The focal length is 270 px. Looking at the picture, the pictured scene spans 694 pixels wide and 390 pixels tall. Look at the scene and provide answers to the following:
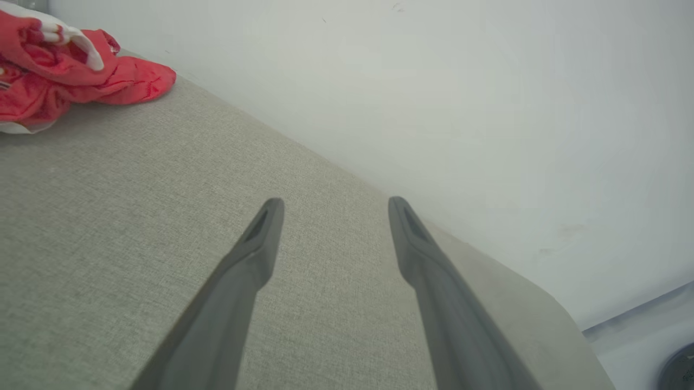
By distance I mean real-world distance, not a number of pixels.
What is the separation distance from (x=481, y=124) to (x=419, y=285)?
0.61m

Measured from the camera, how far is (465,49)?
51.2 cm

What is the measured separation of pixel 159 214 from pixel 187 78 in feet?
1.66

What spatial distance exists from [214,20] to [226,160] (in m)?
0.40

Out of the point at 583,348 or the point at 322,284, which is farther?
the point at 583,348

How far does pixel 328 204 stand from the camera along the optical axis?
35.4 cm

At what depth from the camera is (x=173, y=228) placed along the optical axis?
0.709 ft

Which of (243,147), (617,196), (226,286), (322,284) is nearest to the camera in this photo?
(226,286)

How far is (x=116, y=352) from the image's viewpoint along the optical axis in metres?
0.15

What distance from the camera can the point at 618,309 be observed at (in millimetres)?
894

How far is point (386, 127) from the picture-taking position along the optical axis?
61.1 centimetres

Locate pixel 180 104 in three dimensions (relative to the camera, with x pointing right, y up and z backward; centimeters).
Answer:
(-21.4, 11.0, -34.2)

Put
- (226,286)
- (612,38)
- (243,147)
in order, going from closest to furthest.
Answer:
(226,286) → (243,147) → (612,38)

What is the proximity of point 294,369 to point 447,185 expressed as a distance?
0.59 meters

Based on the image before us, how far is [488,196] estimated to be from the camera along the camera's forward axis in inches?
27.13

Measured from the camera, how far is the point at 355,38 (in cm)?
52.0

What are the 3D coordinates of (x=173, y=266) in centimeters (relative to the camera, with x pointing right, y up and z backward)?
(-12.8, -5.9, -19.6)

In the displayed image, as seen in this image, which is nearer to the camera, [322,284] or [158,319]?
[158,319]

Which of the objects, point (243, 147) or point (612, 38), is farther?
point (612, 38)

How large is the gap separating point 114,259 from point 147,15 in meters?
0.60

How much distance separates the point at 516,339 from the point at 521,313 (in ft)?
0.29

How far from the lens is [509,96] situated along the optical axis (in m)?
0.55

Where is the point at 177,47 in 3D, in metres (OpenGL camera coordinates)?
(-0.361, 0.305, -0.560)
